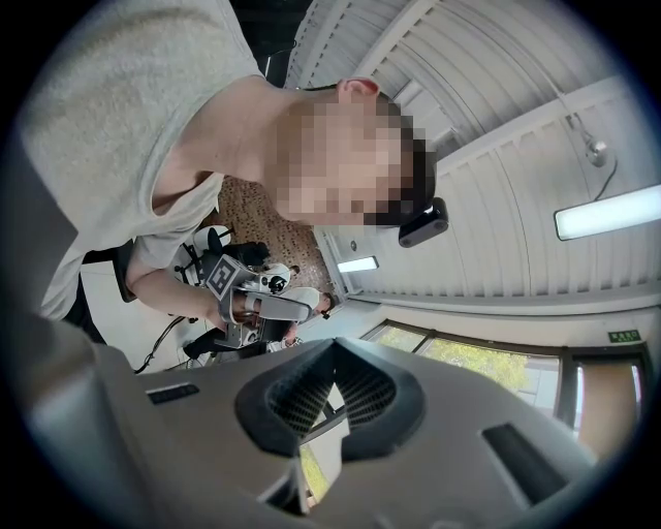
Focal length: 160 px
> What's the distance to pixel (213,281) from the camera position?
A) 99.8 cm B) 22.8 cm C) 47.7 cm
B)
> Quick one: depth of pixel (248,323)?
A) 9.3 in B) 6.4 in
A)
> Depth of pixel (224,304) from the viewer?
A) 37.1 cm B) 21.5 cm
B)
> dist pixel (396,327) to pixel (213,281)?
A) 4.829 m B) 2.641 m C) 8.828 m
B)
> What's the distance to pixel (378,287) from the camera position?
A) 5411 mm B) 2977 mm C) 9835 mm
B)
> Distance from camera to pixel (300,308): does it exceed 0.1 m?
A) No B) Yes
B)
